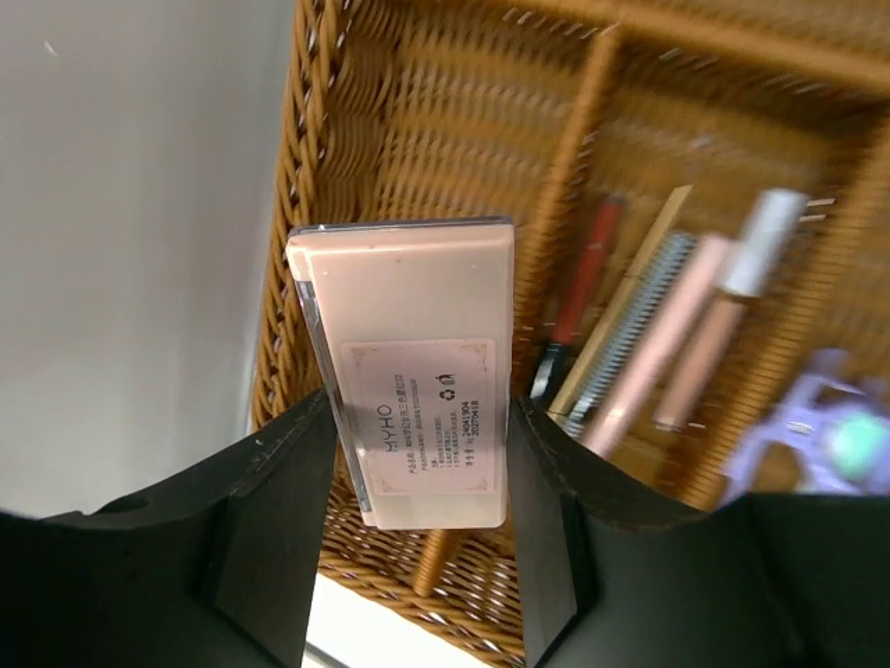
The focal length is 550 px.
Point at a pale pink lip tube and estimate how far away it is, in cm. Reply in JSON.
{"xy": [677, 313], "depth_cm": 21.8}
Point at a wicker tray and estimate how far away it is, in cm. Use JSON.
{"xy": [431, 110], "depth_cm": 23.8}
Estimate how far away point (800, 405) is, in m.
0.205
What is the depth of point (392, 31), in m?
0.224
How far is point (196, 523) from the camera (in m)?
0.064
